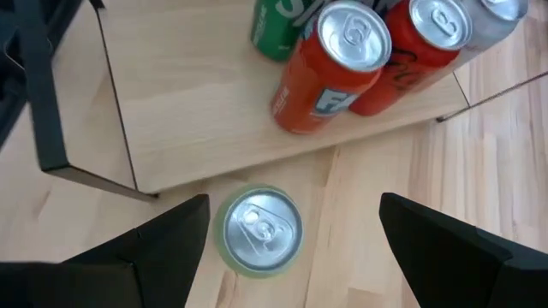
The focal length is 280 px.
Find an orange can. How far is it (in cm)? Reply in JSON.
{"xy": [341, 55], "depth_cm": 18.1}
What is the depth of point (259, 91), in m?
0.30
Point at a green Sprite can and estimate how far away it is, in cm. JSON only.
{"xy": [258, 222], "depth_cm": 18.2}
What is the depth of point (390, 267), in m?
0.32
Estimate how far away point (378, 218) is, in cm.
33.6
